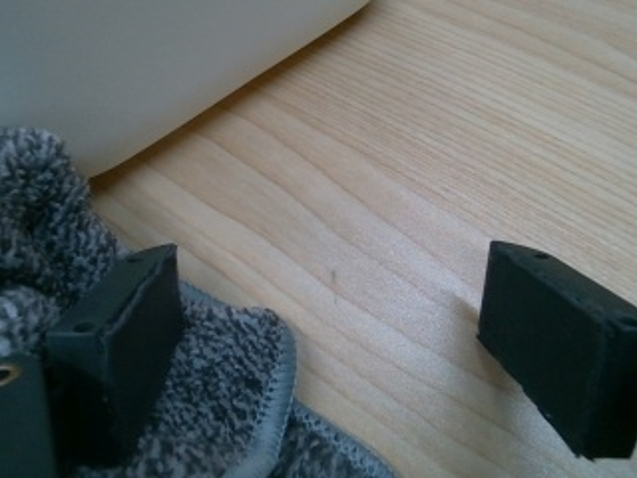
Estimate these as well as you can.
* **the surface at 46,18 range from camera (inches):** 3.8
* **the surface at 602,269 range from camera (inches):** 4.5
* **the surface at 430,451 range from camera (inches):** 3.7
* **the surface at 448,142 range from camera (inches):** 5.5
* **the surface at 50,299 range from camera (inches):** 3.2
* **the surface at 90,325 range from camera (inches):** 2.4
